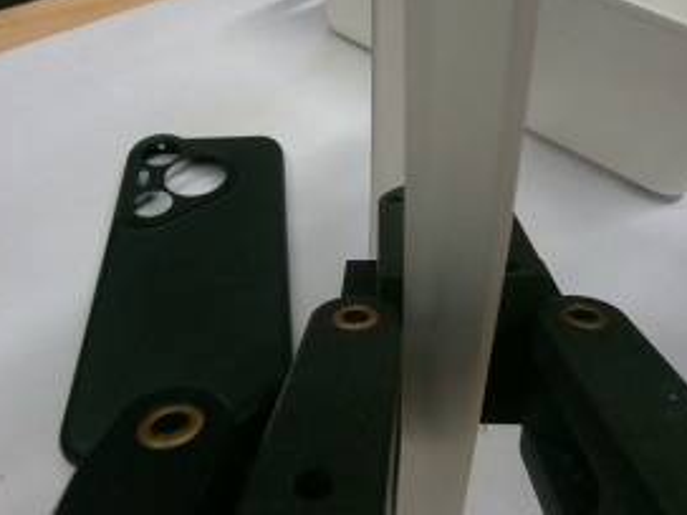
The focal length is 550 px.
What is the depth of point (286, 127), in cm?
31.6
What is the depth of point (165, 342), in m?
0.205
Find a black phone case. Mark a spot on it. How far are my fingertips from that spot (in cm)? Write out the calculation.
Where the fingertips would meet: at (433, 249), depth ≈ 11.4 cm
Black phone case: at (188, 331), depth ≈ 20.9 cm
Ahead = object depth − fingertip depth = 20.9 − 11.4 = 9.5 cm
Right of the fingertips ≈ -8.5 cm
Down from the fingertips ≈ 3.8 cm
Distance = √(ahead² + right² + down²) = √(9.5² + (-8.5)² + 3.8²) = 13.3 cm
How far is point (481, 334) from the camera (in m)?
0.076
